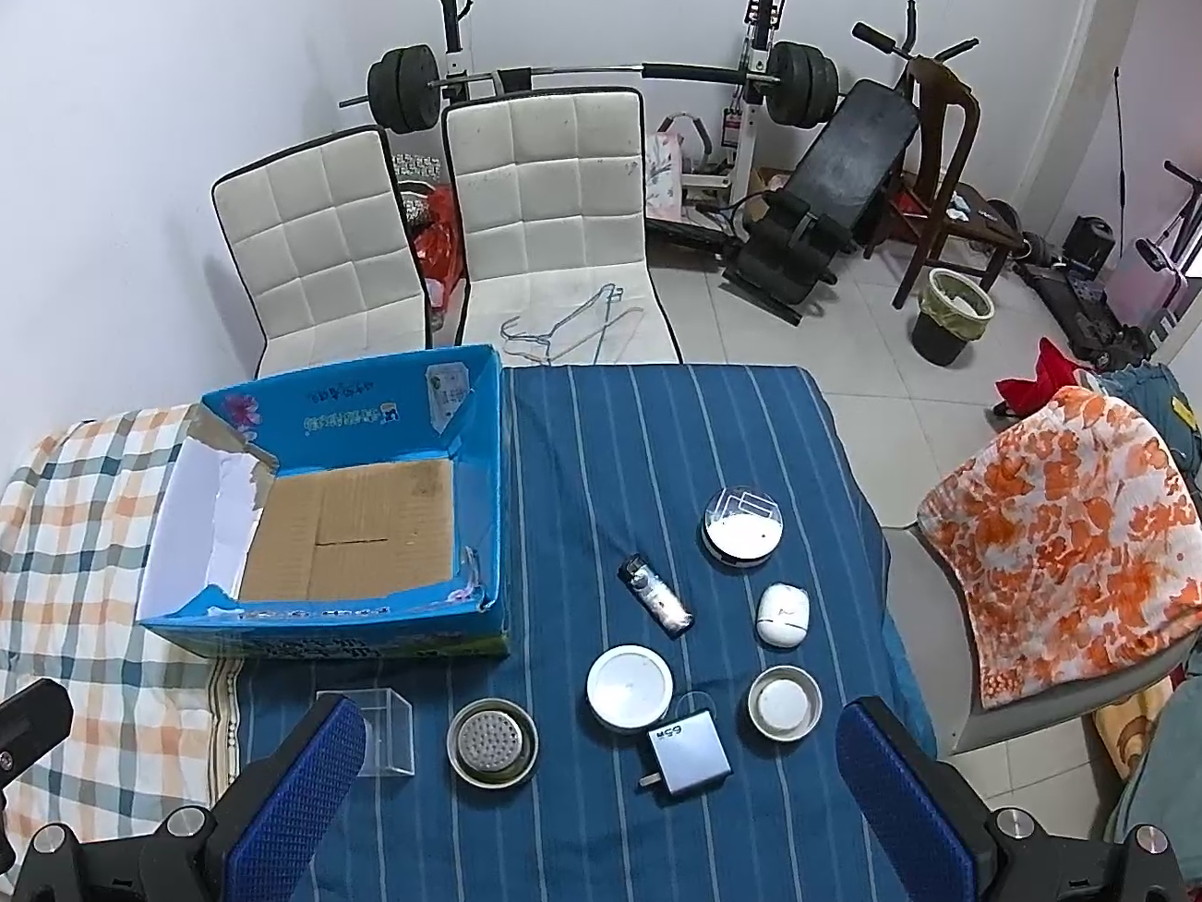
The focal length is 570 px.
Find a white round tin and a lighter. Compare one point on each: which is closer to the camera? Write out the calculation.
White round tin: pixel (630, 685), depth ~ 43.2 cm
Lighter: pixel (657, 595), depth ~ 49.1 cm
Comparison: 43.2 < 49.1
Closer: white round tin
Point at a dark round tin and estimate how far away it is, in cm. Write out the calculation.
Location: (742, 525)
Edge pixels: (705, 513), (779, 542)
Apparent span = sqrt((779 - 705)**2 + (542 - 513)**2) = 79 px
True span ~ 7.4 cm
Depth = focal length * true span / apparent span = 570 * 7.4 / 79 = 53.4 cm
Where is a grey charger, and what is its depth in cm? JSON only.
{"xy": [690, 761], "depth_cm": 41.1}
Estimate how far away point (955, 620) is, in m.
0.740
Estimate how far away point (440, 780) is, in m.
0.424
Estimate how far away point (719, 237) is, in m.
1.573
